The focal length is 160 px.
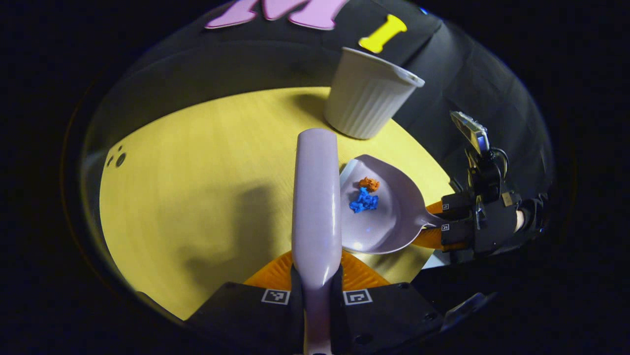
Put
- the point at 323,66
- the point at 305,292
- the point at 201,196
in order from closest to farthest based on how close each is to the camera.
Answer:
the point at 305,292
the point at 201,196
the point at 323,66

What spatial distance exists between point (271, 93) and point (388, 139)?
374 millimetres

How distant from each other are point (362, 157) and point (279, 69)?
16.01 inches

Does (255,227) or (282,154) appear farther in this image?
(282,154)

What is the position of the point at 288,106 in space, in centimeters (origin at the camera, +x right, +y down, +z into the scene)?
(-7.0, -22.1, 37.2)

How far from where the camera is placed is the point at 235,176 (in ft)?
0.748

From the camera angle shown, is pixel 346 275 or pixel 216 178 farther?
pixel 216 178

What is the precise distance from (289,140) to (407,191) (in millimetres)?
257

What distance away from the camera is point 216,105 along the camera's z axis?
1.031ft

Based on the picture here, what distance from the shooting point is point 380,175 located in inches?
11.64

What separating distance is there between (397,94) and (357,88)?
0.080 m

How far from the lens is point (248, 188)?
0.225 m

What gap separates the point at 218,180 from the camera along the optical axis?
0.217 m

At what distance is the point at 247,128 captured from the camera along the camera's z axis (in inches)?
11.52

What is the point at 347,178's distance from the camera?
0.277 m

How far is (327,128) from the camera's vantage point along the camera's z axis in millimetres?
353

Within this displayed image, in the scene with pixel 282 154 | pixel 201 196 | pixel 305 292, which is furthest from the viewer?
pixel 282 154

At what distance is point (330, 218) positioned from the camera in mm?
108

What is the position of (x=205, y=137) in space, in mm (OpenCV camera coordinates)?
(-219, -98, 252)

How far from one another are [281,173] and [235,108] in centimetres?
25.2

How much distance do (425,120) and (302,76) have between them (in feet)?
1.737

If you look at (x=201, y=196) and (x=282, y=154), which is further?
(x=282, y=154)

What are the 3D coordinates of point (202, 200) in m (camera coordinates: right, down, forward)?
(-0.167, 0.035, 0.191)
